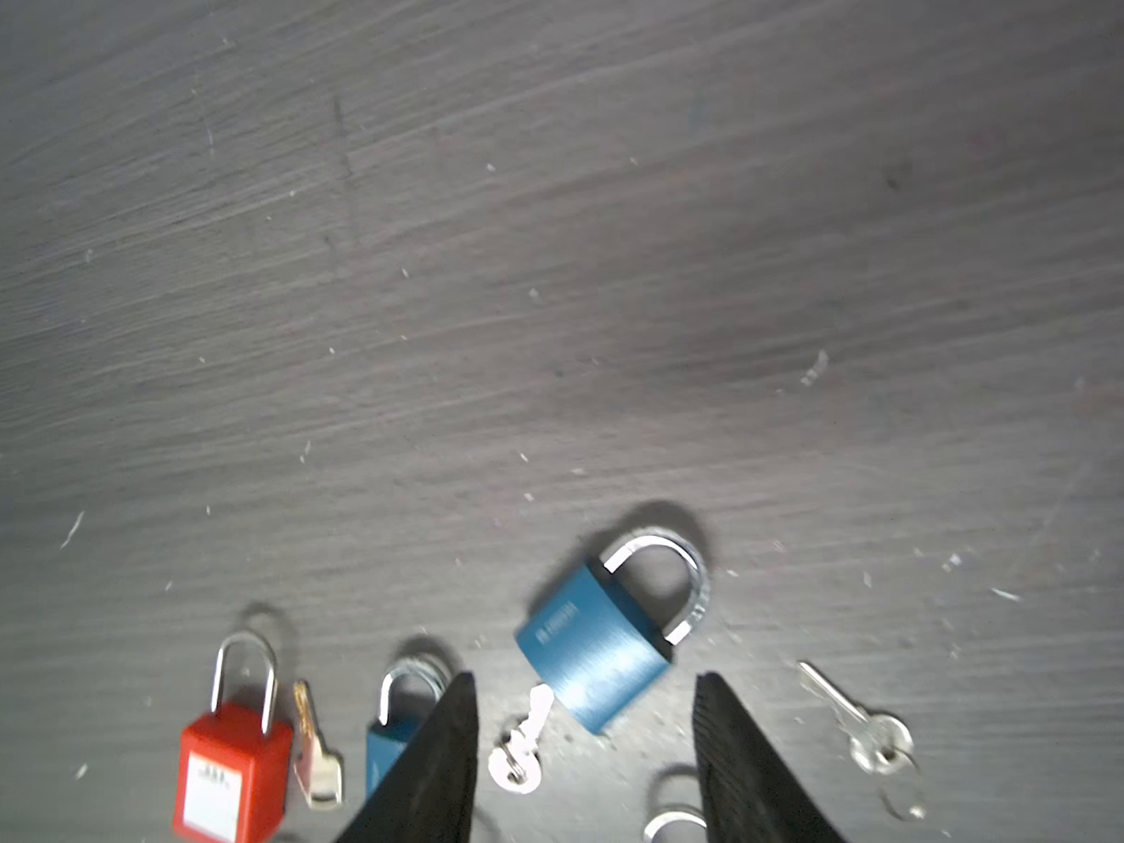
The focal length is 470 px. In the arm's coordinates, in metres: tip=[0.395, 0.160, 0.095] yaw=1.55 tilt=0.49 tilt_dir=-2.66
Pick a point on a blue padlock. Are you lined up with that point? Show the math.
Blue padlock: at (594, 648)
Where the gripper would land: (644, 561)
Error right in the image ≈ -0.015 m
Error up in the image ≈ -0.023 m
Image right, in the arm's axes = (cos(yaw), sin(yaw)) = (cos(1.55), sin(1.55)) = (0.021, 1.000)
Image up, in the arm's axes = (-sin(yaw), cos(yaw)) = (-1.000, 0.021)
Move = error right · image right + error up · image up = -0.015 · (0.021, 1.000) + (-0.023) · (-1.000, 0.021) = (0.023, -0.015) m
New position = tip + move = (0.395, 0.160) + (0.023, -0.015) = (0.418, 0.145) m
Length of the move = √(0.023² + (-0.015)²) = 0.027 m
Lined up (within 0.02 m)? 0.027 ≥ 0.02, so no
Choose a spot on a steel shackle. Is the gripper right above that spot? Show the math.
Steel shackle: at (243, 636)
Where the gripper would land: (644, 561)
Error right in the image ≈ -0.168 m
Error up in the image ≈ -0.038 m
Image right, in the arm's axes = (cos(yaw), sin(yaw)) = (cos(1.55), sin(1.55)) = (0.021, 1.000)
Image up, in the arm's axes = (-sin(yaw), cos(yaw)) = (-1.000, 0.021)
Move = error right · image right + error up · image up = -0.168 · (0.021, 1.000) + (-0.038) · (-1.000, 0.021) = (0.034, -0.169) m
New position = tip + move = (0.395, 0.160) + (0.034, -0.169) = (0.429, -0.009) m
Length of the move = √(0.034² + (-0.169)²) = 0.172 m
Lined up (within 0.02 m)? 0.172 ≥ 0.02, so no
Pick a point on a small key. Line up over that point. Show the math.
Small key: at (318, 768)
Where the gripper would land: (644, 561)
Error right in the image ≈ -0.143 m
Error up in the image ≈ -0.096 m
Image right, in the arm's axes = (cos(yaw), sin(yaw)) = (cos(1.55), sin(1.55)) = (0.021, 1.000)
Image up, in the arm's axes = (-sin(yaw), cos(yaw)) = (-1.000, 0.021)
Move = error right · image right + error up · image up = -0.143 · (0.021, 1.000) + (-0.096) · (-1.000, 0.021) = (0.093, -0.145) m
New position = tip + move = (0.395, 0.160) + (0.093, -0.145) = (0.488, 0.015) m
Length of the move = √(0.093² + (-0.145)²) = 0.172 m
Lined up before the move (within 0.02 m)? 0.172 ≥ 0.02, so no
